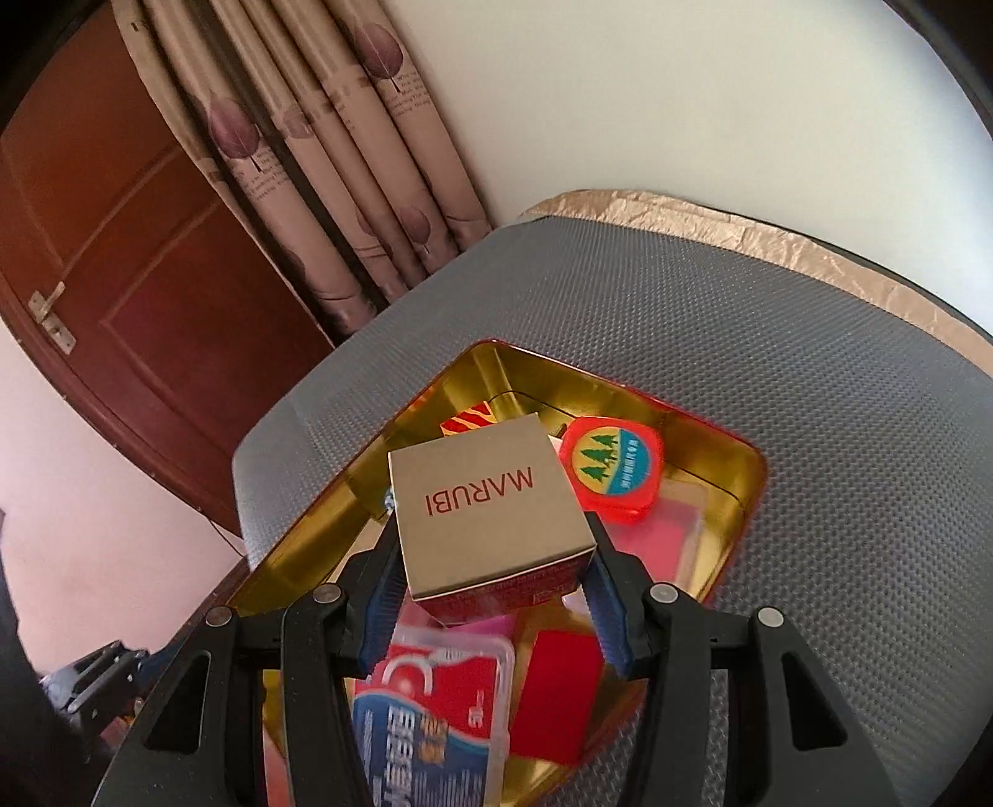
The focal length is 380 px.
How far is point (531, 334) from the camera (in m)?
0.29
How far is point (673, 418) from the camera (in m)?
0.15
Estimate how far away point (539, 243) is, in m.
0.39
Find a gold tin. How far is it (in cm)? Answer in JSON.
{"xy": [519, 382], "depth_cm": 22.0}
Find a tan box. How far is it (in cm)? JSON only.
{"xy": [494, 533], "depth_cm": 7.4}
